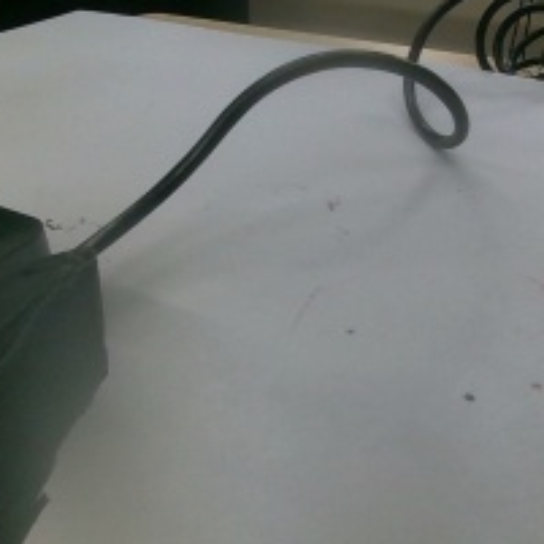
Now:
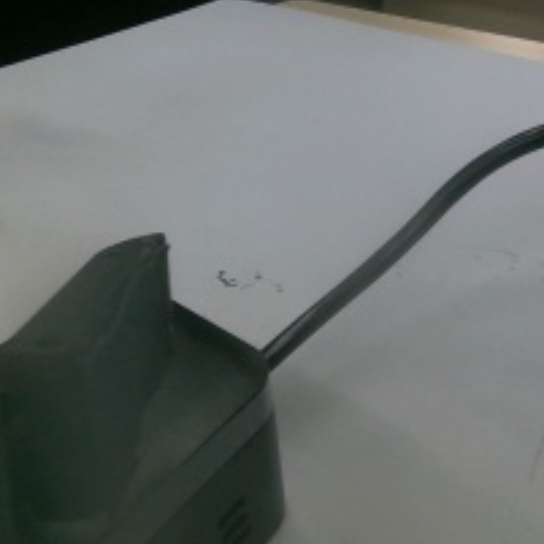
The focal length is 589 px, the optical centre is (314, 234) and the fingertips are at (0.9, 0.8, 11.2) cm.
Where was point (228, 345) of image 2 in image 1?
[7, 216]
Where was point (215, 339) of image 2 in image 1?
out of view
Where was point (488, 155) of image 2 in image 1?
[258, 84]
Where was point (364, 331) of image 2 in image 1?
[169, 249]
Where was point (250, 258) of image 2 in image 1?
[76, 208]
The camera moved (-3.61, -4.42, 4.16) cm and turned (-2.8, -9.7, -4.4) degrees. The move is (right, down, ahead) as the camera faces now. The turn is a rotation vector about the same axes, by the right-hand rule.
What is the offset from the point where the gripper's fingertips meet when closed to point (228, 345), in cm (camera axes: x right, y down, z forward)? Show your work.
In image 1: (7, 216)
Lens distortion: small
With the camera's turn undone = (7, 216) rotated by (2.8, 9.7, 4.4) degrees = (127, 171)
Shift in y = 171 − 345 = -174 px
Pixels from centre = 171 − 234 = -63 px
Depth = (focal length × move down − pixels from centre × move ahead) / shift = (589 × (-4.42) − (-63) × 4.16) / (-174) = (-2603.38 − (-262.08)) / (-174) = -2341.3 / (-174) = 13.5 cm
Right of the camera = (x − centre x) × depth / focal length = (228 − 314) × 13.5 / 589 = -2.0 cm
Down from the camera = (y − centre y) × depth / focal length = (345 − 234) × 13.5 / 589 = 2.5 cm
From the fingertips = (right, down, depth) − fingertips = (-2.0, 2.5, 13.5) − (0.9, 0.8, 11.2) = (-2.9, 1.7, 2.3) cm
Would closing now pinch that exact spot? no
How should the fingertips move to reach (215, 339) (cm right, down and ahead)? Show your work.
In image 1: out of view, so can't triangulate
Depth ≈ 13.5 cm
Right of the camera = (x − centre x) × depth / focal length = (215 − 314) × 13.5 / 589 = -2.3 cm
Down from the camera = (y − centre y) × depth / focal length = (339 − 234) × 13.5 / 589 = 2.4 cm
From the fingertips = (right, down, depth) − fingertips = (-2.3, 2.4, 13.5) − (0.9, 0.8, 11.2) = (-3.2, 1.6, 2.3) cm
Would closing now pinch that exact spot? no
